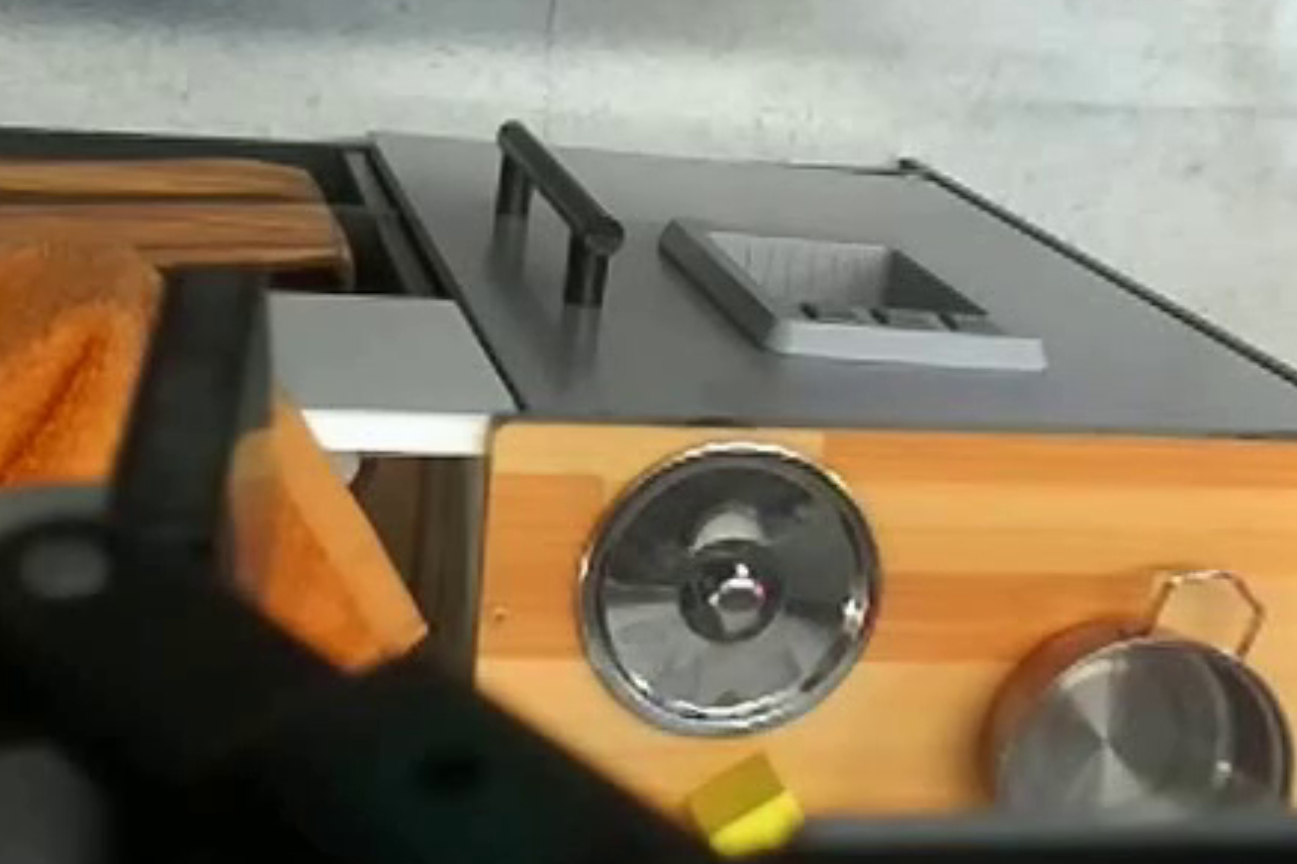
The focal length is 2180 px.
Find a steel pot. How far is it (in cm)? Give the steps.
Location: (1132, 731)
Endpoints: (986, 721), (1262, 683)
Apparent size = √((1262 - 986)² + (721 - 683)²) = 279 px
True size ≈ 9.9 cm
Distance = focal length · true size / apparent size = 2180 · 9.9 / 279 = 77.4 cm
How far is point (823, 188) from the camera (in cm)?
128.8
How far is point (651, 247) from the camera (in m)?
1.084
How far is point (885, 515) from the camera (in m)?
0.775
